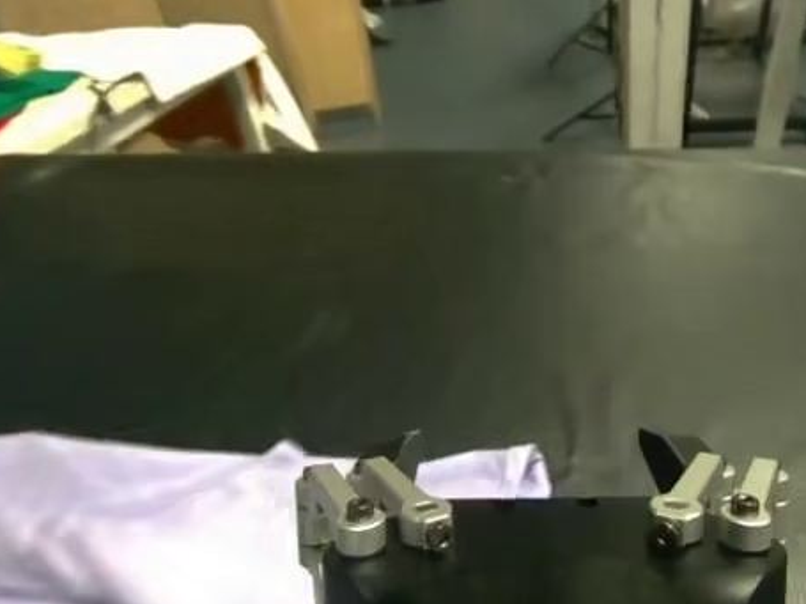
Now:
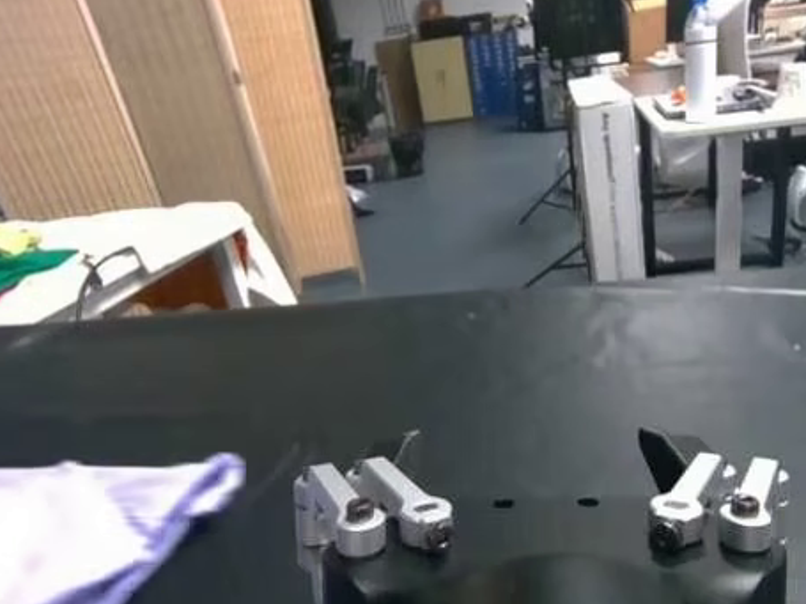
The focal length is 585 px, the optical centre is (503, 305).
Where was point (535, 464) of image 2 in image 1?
[569, 348]
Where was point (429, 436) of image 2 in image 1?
[461, 309]
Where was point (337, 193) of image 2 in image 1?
[351, 17]
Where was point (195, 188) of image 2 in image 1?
[197, 1]
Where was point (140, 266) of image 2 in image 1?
[151, 95]
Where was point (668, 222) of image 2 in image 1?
[708, 74]
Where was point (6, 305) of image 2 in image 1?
[15, 132]
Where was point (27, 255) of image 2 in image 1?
[30, 77]
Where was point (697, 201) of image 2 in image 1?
[742, 51]
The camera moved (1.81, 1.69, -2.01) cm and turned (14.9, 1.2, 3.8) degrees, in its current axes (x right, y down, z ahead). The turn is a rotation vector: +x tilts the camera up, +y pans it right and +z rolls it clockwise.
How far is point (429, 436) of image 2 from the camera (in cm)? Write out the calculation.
Match in image 1: (461, 309)
Lens distortion: small
Without the rotation = (461, 309) rotated by (-14.9, -1.2, -3.8) degrees = (452, 468)
Shift in y = 468 − 436 = 32 px
Pixels from centre = 468 − 305 = 163 px
Depth = (focal length × move down − pixels from centre × move ahead) / shift = (585 × 1.69 − 163 × (-2.01)) / 32 = (988.65 − (-327.63)) / 32 = 1316.28 / 32 = 41.1 cm
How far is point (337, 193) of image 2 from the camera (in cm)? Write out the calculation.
Match in image 1: (351, 17)
Lens distortion: small
Without the rotation = (351, 17) rotated by (-14.9, -1.2, -3.8) degrees = (339, 197)
Shift in y = 197 − 193 = 4 px, too small to triangulate
Estimated depth ≈ 271.9 cm
